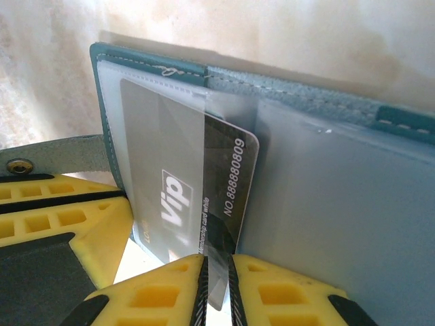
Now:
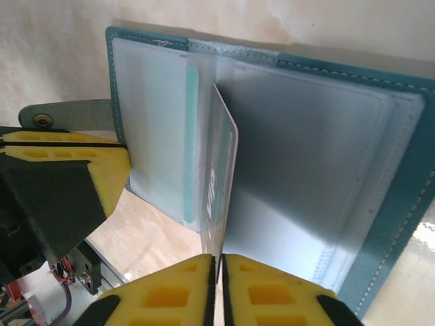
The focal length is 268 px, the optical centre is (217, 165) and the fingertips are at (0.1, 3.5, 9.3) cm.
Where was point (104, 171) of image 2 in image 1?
[93, 242]
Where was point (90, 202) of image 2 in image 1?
[77, 286]
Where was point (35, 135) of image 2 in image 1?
[7, 189]
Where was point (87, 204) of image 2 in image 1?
[74, 289]
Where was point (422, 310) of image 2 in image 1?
out of view
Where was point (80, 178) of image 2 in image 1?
[61, 260]
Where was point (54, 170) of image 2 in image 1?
[22, 258]
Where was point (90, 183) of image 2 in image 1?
[75, 263]
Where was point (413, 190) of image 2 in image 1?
out of view
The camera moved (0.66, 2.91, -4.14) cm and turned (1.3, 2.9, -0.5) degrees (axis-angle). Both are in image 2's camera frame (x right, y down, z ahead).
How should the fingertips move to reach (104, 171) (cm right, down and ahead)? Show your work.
In image 1: (93, 242)
Lens distortion: small
Without the rotation = (93, 242) rotated by (-1.3, -2.9, 0.5) degrees = (74, 250)
Parallax in y = 250 - 171 = 79 px
Pixels from centre = 250 - 165 = 85 px
Depth = (focal length × move down - pixels from centre × move ahead) / parallax = (268 × 2.91 - 85 × (-4.14)) / 79 = (779.88 - (-351.9)) / 79 = 1131.78 / 79 = 14.3 cm
Right of the camera = (x - centre x) × depth / focal length = (104 - 217) × 14.3 / 268 = -6.0 cm
Down from the camera = (y - centre y) × depth / focal length = (171 - 165) × 14.3 / 268 = 0.3 cm
Offset = (right, down, depth) - fingertips = (-6.0, 0.3, 14.3) - (0.1, 3.5, 9.3) = (-6.1, -3.2, 5.0) cm
Would the fingertips close on that exact spot? no
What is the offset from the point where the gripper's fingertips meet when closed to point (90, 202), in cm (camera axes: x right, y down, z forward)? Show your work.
In image 1: (77, 286)
Lens distortion: small
Without the rotation = (77, 286) rotated by (-1.3, -2.9, 0.5) degrees = (56, 296)
Parallax in y = 296 - 202 = 94 px
Pixels from centre = 296 - 165 = 131 px
Depth = (focal length × move down - pixels from centre × move ahead) / parallax = (268 × 2.91 - 131 × (-4.14)) / 94 = (779.88 - (-542.34)) / 94 = 1322.22 / 94 = 14.1 cm
Right of the camera = (x - centre x) × depth / focal length = (90 - 217) × 14.1 / 268 = -6.7 cm
Down from the camera = (y - centre y) × depth / focal length = (202 - 165) × 14.1 / 268 = 1.9 cm
Offset = (right, down, depth) - fingertips = (-6.7, 1.9, 14.1) - (0.1, 3.5, 9.3) = (-6.8, -1.6, 4.8) cm
Would the fingertips close on that exact spot? no
